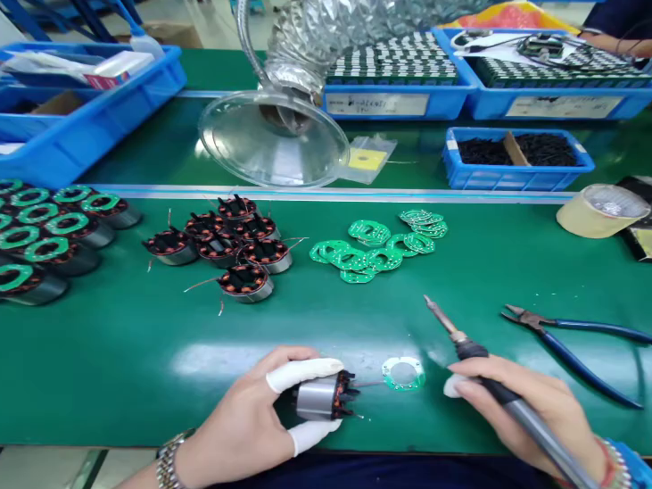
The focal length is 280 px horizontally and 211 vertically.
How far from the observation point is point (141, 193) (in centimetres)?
47.7

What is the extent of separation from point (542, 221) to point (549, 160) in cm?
12.9

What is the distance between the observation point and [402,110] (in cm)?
59.1

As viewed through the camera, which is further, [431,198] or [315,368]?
[431,198]

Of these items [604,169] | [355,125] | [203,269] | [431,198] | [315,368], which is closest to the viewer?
[315,368]

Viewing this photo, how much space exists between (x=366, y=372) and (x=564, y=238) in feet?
1.17

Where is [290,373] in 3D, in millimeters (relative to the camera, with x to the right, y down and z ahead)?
(-26, 123, 192)

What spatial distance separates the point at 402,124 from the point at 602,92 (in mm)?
382

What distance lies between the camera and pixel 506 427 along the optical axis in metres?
0.15

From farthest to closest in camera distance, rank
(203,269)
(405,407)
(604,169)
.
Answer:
(604,169)
(203,269)
(405,407)

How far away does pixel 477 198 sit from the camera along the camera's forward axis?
0.43 meters

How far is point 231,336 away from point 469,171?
0.43m

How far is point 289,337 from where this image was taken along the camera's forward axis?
0.29 m

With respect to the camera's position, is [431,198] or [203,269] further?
[431,198]

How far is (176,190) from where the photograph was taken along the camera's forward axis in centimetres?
48.0

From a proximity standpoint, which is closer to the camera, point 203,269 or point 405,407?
point 405,407

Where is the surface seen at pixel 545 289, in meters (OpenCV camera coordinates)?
(0.261, 0.070, 0.298)

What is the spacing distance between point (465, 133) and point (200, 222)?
1.497ft

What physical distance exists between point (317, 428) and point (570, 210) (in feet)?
1.49

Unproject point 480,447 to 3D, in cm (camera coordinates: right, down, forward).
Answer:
(12.9, 22.6, 19.4)

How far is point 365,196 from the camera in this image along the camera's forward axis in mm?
445

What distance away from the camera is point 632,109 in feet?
1.79

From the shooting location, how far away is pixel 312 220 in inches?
16.40
